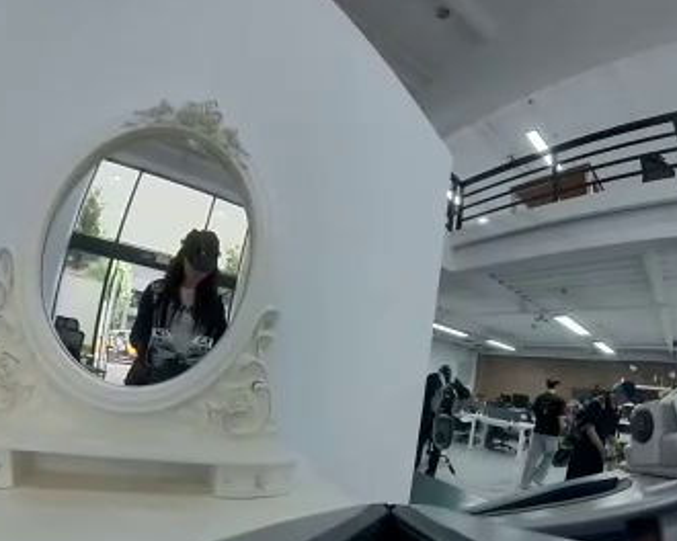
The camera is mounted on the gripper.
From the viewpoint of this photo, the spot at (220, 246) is 2.5 feet away.
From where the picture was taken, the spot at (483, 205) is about 12.8 feet away.
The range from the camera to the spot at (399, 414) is 3.0 feet.
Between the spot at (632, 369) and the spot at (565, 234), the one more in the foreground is the spot at (565, 234).
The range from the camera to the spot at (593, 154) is 9.1 feet.
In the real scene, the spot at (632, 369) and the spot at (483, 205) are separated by 15.2 feet, point to point.
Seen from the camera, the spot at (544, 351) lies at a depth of 16.1 feet.
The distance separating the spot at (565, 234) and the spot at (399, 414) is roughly 8.8 feet.
